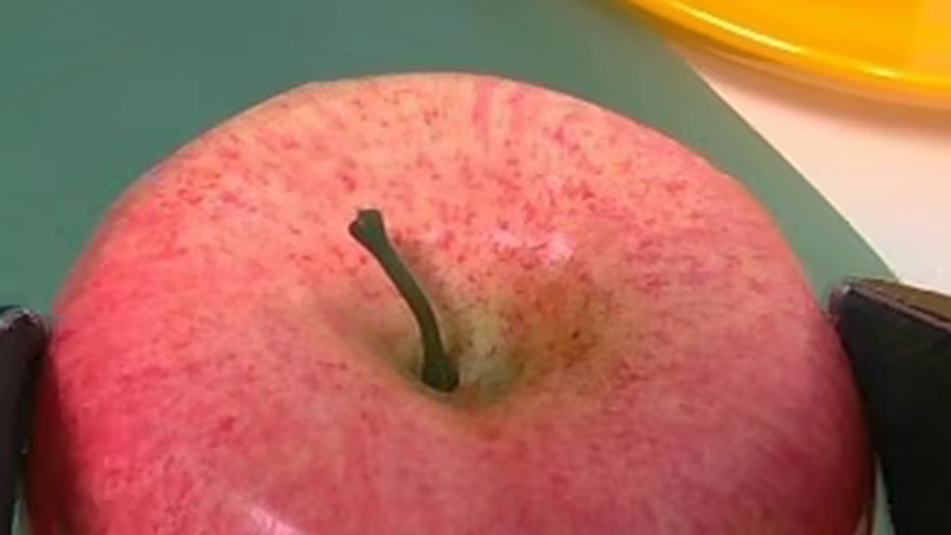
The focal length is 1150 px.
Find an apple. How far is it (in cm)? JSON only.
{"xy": [449, 463], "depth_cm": 7.9}
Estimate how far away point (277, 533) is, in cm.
7.8
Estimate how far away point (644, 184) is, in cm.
10.1
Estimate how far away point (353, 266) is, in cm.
9.1
